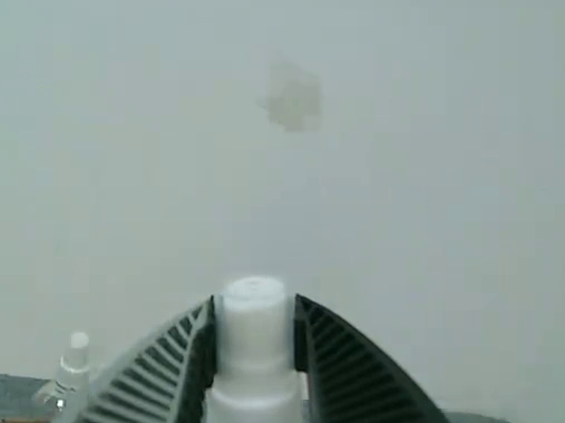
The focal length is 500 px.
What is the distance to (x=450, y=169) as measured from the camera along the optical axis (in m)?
0.636

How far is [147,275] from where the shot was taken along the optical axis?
0.586 metres

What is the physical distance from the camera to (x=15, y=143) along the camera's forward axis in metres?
0.499

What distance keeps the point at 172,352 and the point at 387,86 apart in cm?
53.8

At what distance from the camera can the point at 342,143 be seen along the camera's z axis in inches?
23.75

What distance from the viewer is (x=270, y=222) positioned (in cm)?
61.8

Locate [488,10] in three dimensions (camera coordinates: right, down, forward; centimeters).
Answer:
(23.3, -22.7, 57.6)

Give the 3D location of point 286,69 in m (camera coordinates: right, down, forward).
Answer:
(0.005, -0.157, 0.561)

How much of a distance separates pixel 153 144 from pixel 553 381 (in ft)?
2.138

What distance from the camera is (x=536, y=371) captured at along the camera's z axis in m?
0.773

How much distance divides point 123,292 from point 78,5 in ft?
1.001

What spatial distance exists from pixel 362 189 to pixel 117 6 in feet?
1.103

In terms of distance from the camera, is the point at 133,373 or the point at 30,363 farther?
the point at 30,363

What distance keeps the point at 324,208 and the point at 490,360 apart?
1.212ft

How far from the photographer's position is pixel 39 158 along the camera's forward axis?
51.3 centimetres

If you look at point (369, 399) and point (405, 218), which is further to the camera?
point (405, 218)

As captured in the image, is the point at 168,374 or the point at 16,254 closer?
the point at 168,374

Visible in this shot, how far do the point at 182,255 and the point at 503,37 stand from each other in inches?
17.83

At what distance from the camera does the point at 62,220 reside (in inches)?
21.19

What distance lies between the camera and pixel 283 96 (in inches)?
22.46

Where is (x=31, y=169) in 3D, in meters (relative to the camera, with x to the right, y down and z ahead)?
(-0.254, -0.042, 0.513)
